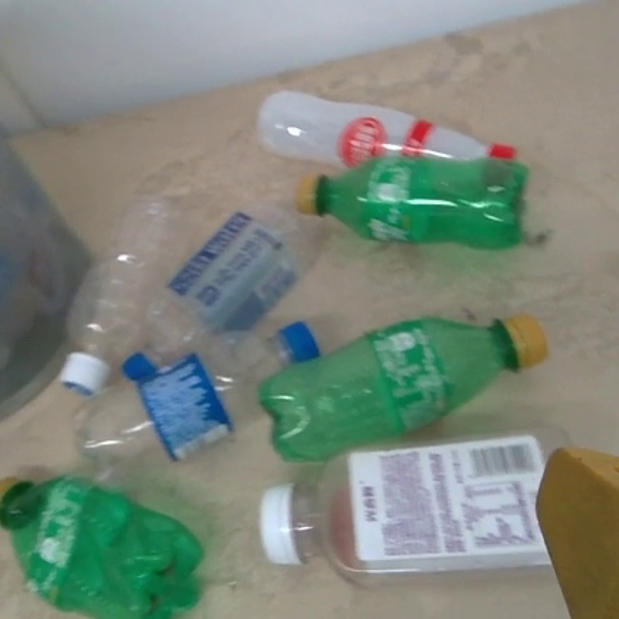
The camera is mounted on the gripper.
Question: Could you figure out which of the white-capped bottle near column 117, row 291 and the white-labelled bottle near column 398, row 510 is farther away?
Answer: The white-capped bottle, it's more distant.

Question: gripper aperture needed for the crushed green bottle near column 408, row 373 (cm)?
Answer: Looks like 5.6 centimeters.

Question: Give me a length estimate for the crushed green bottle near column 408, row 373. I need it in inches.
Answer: That's around 6.1 inches.

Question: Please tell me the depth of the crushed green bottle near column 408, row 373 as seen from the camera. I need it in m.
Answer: 0.296 meters from the camera.

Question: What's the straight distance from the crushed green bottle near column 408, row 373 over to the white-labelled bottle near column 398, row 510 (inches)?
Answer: Just about 2.6 inches.

